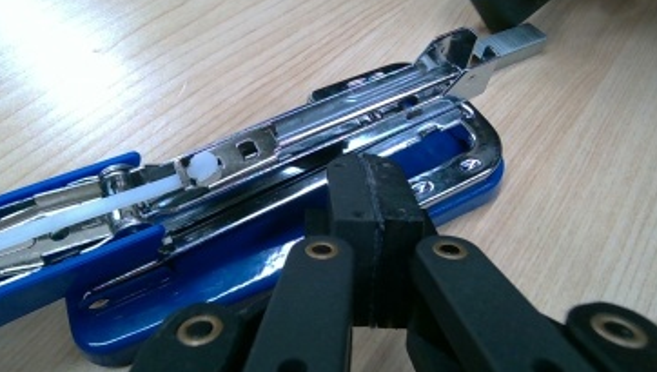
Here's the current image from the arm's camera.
Find the distance between the stapler located at (236, 191) and the camera. (Unit: cm) 9.7
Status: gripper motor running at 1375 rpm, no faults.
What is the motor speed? The gripper motor is running at 1375 rpm.
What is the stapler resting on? A light wooden surface
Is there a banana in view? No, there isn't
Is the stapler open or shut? Open
Which of the two, the spot at pixel (127, 264) or the spot at pixel (516, 260), is further from the camera? spot at pixel (516, 260)
Report the depth value at the spot at pixel (458, 233). (Unit: cm) 12.3
